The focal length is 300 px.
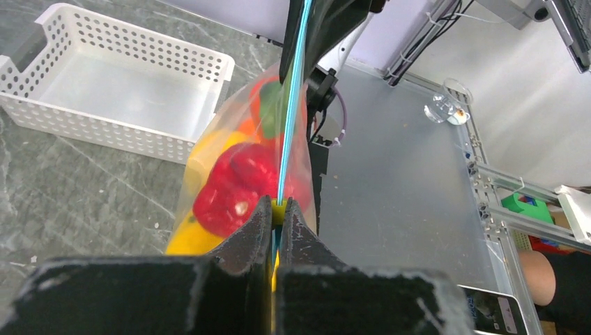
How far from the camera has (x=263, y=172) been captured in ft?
0.606

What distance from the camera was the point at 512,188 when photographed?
0.765 m

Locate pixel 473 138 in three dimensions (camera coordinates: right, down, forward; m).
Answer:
(0.498, -0.086, 0.831)

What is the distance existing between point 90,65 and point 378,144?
23.34 inches

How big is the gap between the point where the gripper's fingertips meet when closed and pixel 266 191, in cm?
3.6

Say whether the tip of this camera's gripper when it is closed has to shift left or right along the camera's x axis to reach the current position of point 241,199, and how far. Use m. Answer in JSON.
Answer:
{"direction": "left", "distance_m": 0.027}

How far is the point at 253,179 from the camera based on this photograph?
0.186 meters

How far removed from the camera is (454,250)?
1.964ft

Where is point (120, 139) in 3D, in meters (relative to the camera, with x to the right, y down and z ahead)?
(-0.261, -0.044, 0.446)

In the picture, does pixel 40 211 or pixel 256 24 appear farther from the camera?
pixel 256 24

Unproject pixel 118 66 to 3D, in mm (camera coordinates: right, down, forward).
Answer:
(-328, -191, 553)

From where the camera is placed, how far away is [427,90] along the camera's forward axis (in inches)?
34.53

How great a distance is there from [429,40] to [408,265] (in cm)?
52.5

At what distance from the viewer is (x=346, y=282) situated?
3.3 cm

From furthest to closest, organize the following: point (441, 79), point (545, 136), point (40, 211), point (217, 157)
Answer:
point (545, 136), point (441, 79), point (40, 211), point (217, 157)

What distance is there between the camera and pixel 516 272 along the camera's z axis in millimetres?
620

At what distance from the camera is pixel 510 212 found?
0.693 metres

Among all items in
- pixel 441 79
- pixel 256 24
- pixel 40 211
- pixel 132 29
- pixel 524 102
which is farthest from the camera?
pixel 524 102

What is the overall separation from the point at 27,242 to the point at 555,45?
1.368 metres

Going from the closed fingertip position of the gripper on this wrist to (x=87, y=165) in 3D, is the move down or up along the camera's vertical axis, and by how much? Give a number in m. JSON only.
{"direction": "up", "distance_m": 0.024}

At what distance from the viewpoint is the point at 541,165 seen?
4.563ft

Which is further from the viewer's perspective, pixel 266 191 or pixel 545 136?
pixel 545 136

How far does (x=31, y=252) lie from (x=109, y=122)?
0.187m

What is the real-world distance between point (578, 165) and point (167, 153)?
5.695 ft

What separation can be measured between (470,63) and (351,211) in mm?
774

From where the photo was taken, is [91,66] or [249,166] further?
[91,66]

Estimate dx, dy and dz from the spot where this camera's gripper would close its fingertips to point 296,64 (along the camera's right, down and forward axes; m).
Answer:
(0.007, -0.073, 0.011)
